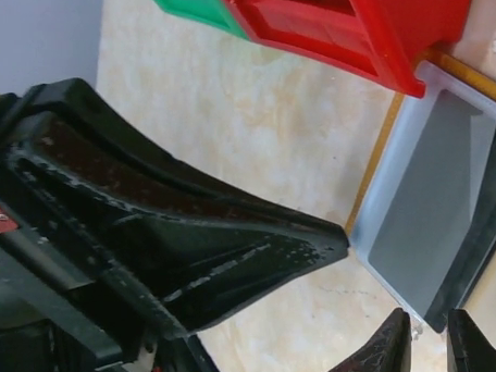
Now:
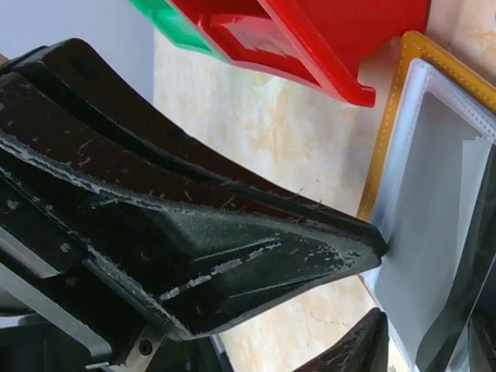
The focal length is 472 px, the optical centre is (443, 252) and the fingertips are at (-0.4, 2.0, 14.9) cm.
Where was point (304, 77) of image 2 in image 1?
[353, 65]
